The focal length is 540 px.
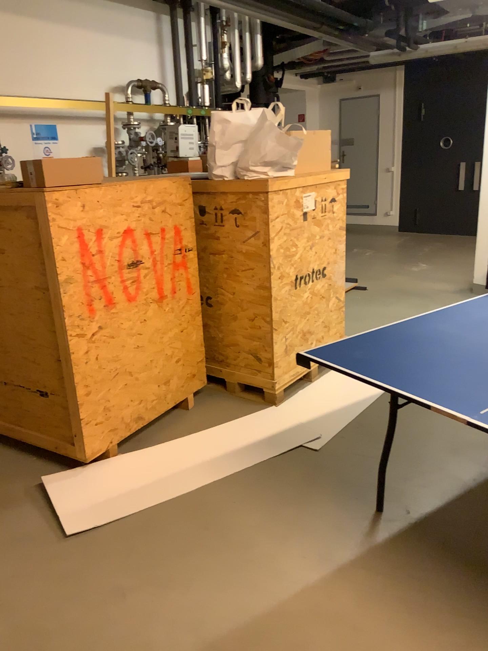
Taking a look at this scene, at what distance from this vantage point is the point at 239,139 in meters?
3.08

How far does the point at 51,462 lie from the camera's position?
9.50ft

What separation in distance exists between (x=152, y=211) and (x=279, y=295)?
3.03 feet

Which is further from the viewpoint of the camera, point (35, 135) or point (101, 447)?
point (35, 135)

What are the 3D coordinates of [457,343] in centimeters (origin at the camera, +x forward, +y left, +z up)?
(213, -85, -10)

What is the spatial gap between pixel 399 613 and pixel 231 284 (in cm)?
203

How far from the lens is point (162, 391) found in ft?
10.2

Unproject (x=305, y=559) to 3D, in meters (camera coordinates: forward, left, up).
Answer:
(2.09, -0.24, -0.93)

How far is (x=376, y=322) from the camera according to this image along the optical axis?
15.9 ft

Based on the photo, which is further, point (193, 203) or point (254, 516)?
point (193, 203)

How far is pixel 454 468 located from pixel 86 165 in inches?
89.2

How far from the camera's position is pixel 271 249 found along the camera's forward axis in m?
3.19

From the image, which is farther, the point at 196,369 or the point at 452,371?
the point at 196,369

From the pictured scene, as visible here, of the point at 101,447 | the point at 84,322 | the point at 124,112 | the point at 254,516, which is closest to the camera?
the point at 254,516

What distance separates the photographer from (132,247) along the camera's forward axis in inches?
109

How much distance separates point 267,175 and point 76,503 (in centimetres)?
196

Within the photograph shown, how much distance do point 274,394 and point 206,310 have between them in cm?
71

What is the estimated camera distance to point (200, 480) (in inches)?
103

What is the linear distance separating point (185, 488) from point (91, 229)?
1.30 meters

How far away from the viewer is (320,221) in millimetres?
3520

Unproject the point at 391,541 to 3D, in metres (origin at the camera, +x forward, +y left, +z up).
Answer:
(2.16, -0.59, -0.89)

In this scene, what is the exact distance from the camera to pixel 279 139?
3.00 metres

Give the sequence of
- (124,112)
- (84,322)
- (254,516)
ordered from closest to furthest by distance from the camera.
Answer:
1. (254,516)
2. (84,322)
3. (124,112)
